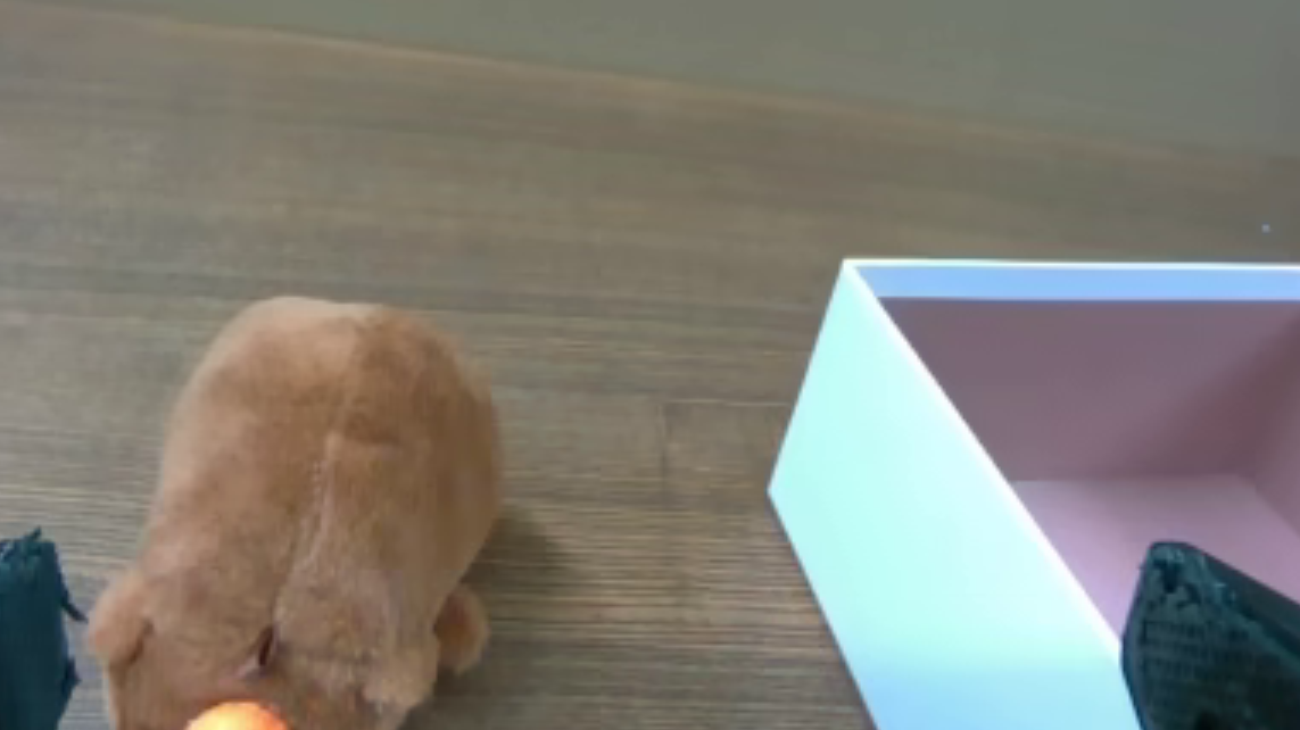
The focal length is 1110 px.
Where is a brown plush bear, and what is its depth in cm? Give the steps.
Location: (295, 605)
Edge pixels: (279, 712), (321, 301)
Size in the image = √((321 - 279)² + (712 - 301)²) = 413 px
Real size ≈ 8.8 cm
Depth = focal length × real size / size in the image = 1110 × 8.8 / 413 = 23.7 cm
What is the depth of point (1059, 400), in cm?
35.7
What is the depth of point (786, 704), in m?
0.289
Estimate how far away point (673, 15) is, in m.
0.616
